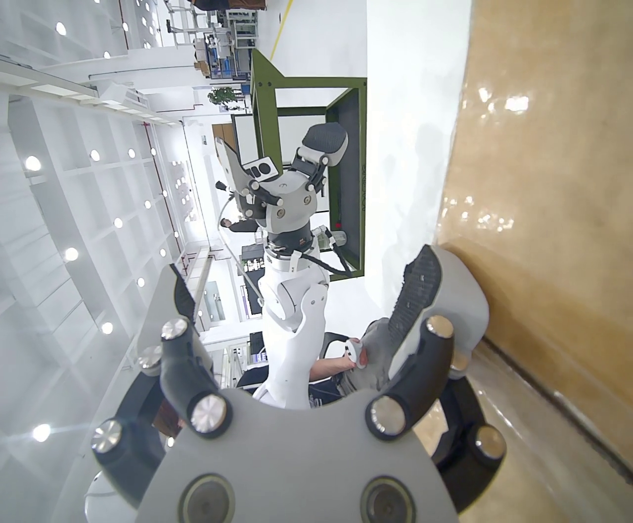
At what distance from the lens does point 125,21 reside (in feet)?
14.77

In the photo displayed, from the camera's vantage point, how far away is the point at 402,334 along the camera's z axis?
0.279ft

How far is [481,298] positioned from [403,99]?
330 millimetres

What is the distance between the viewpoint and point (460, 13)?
0.21 metres

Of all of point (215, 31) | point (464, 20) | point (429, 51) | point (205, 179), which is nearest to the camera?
point (464, 20)

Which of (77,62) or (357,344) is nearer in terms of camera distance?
(357,344)

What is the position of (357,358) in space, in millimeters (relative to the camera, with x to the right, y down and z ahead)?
(150, 339, 722)

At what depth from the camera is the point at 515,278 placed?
0.07 m

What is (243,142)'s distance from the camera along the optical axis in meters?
1.46

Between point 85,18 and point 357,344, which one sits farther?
point 85,18

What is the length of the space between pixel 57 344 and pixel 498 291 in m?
5.64

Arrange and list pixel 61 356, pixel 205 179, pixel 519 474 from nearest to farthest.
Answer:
pixel 519 474
pixel 61 356
pixel 205 179

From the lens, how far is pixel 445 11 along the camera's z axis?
0.738 ft

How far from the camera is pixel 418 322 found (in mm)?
80

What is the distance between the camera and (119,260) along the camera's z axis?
16.399 ft

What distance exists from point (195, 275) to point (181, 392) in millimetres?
7232

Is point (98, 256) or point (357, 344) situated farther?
point (98, 256)

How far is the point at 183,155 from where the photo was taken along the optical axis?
6.01 m

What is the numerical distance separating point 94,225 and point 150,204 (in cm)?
186.5

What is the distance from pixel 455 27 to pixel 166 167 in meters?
7.39

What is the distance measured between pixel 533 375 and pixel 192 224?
24.396 ft

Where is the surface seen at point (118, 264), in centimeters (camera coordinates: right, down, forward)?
(-413.8, 32.6, 493.2)

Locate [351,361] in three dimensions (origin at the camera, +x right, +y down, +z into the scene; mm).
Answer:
(138, 370, 770)
